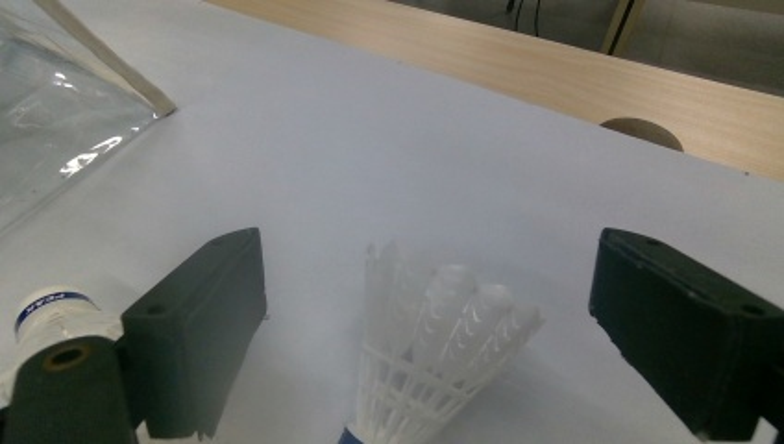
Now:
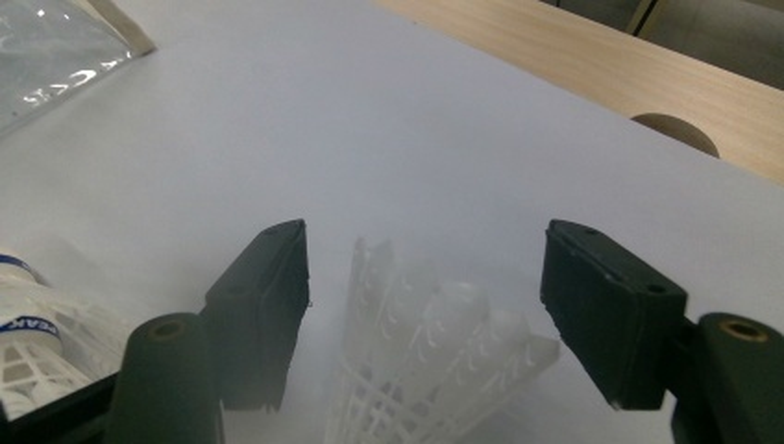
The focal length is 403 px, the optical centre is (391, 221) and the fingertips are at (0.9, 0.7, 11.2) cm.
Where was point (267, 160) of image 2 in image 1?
[283, 192]
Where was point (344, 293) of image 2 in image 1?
[361, 296]
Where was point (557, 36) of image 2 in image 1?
[527, 59]
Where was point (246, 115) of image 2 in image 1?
[261, 156]
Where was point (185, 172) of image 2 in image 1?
[213, 210]
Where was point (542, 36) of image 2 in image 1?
[514, 60]
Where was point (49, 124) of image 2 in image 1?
[92, 184]
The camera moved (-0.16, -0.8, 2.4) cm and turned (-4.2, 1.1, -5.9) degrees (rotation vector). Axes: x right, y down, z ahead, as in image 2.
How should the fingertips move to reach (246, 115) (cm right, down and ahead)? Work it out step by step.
Same point in image 1: (261, 156)
Lens distortion: small
With the camera's turn undone = (261, 156) rotated by (4.2, -1.1, 5.9) degrees = (259, 111)
Parallax in x = 259 - 246 = 13 px
Pixels from centre = 259 - 391 = -132 px
Depth = (focal length · move right - pixels from centre · move ahead) / parallax = (403 · (-0.16) - (-132) · 2.4) / 13 = (-64.48 - (-316.8)) / 13 = 252.32 / 13 = 19.4 cm
Right of the camera = (x - centre x) · depth / focal length = (246 - 391) · 19.4 / 403 = -7.0 cm
Down from the camera = (y - centre y) · depth / focal length = (115 - 221) · 19.4 / 403 = -5.1 cm
From the fingertips = (right, down, depth) - fingertips = (-7.0, -5.1, 19.4) - (0.9, 0.7, 11.2) = (-7.9, -5.8, 8.2) cm
Between the fingers? no
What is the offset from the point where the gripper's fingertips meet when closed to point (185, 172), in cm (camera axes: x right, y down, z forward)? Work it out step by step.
Same point in image 1: (213, 210)
Lens distortion: small
With the camera's turn undone = (213, 210) rotated by (4.2, -1.1, 5.9) degrees = (206, 161)
Parallax in x = 206 - 185 = 21 px
Pixels from centre = 206 - 391 = -185 px
Depth = (focal length · move right - pixels from centre · move ahead) / parallax = (403 · (-0.16) - (-185) · 2.4) / 21 = (-64.48 - (-444)) / 21 = 379.52 / 21 = 18.1 cm
Right of the camera = (x - centre x) · depth / focal length = (185 - 391) · 18.1 / 403 = -9.3 cm
Down from the camera = (y - centre y) · depth / focal length = (172 - 221) · 18.1 / 403 = -2.2 cm
From the fingertips = (right, down, depth) - fingertips = (-9.3, -2.2, 18.1) - (0.9, 0.7, 11.2) = (-10.2, -2.9, 6.9) cm
Between the fingers? no
